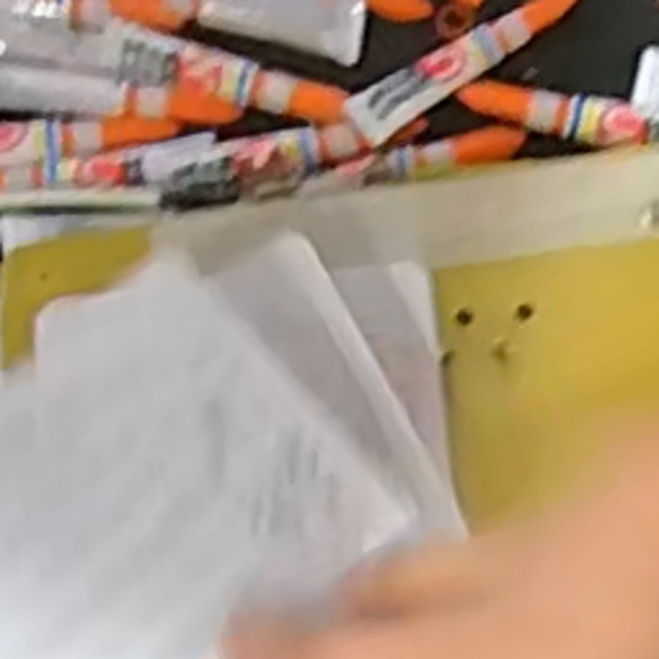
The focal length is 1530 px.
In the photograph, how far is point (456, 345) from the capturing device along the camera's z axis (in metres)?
0.421

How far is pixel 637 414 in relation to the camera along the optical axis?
408 mm

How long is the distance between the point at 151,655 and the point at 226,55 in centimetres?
20.0

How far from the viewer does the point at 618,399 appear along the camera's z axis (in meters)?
0.411

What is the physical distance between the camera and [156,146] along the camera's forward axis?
482 mm

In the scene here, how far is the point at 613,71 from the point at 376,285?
0.114 metres

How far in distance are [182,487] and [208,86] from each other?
0.155 meters

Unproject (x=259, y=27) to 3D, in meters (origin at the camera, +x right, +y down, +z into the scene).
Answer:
(-0.023, -0.097, 0.488)

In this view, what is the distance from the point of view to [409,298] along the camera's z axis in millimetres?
424

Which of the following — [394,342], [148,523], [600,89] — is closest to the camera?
[148,523]

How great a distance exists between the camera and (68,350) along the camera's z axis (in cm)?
38.9

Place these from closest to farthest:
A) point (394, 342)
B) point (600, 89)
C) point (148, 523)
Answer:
point (148, 523) < point (394, 342) < point (600, 89)

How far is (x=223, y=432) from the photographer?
381 millimetres

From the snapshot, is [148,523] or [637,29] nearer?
[148,523]

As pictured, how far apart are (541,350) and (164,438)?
106mm

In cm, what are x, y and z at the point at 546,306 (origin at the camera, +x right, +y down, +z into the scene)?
(6.0, -0.6, 42.2)

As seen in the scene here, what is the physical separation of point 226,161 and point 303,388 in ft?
0.357

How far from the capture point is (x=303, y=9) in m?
0.487

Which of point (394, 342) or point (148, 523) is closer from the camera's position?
point (148, 523)

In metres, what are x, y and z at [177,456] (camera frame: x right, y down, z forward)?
(-0.036, 0.030, 0.380)

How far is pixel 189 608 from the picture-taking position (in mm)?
369

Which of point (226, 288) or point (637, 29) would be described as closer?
point (226, 288)

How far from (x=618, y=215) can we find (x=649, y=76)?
6.8 cm
